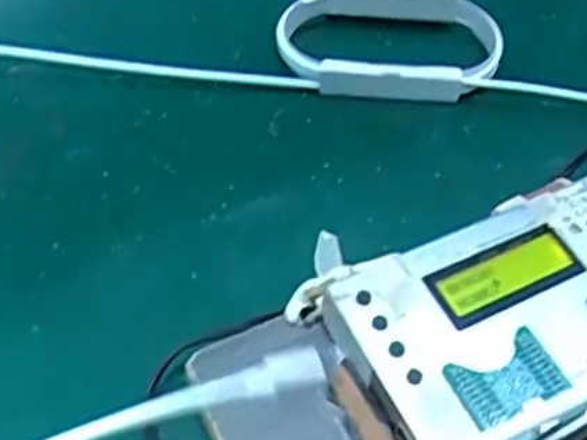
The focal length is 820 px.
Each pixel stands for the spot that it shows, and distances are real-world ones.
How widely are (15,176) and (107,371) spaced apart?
12.5cm

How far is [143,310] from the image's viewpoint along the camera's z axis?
378 millimetres

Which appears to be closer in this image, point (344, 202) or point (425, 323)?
point (425, 323)

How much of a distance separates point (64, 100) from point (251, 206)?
0.13 metres

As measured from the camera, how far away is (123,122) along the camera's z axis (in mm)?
454

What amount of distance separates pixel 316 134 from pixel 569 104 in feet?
0.48

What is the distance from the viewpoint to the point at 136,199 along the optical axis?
0.42m

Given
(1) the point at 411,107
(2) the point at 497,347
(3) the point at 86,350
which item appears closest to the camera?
(2) the point at 497,347

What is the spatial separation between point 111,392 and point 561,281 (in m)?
0.19

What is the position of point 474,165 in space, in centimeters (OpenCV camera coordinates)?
(9.8, -3.0, 43.8)

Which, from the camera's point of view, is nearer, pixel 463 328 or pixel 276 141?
pixel 463 328

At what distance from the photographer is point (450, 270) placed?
0.33m

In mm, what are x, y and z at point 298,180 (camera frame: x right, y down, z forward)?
(3, -20, 427)

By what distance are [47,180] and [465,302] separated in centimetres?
22.3

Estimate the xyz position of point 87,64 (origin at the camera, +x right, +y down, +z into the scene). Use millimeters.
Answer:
(-115, -88, 477)

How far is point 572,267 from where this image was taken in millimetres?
335

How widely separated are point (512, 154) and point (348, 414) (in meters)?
0.19

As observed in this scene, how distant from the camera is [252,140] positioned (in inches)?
17.60

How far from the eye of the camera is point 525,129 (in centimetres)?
45.2

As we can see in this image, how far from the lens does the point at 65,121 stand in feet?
1.48

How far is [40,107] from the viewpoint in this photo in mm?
459

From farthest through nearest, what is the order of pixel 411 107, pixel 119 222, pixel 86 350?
pixel 411 107 > pixel 119 222 > pixel 86 350

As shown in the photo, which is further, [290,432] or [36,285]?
[36,285]
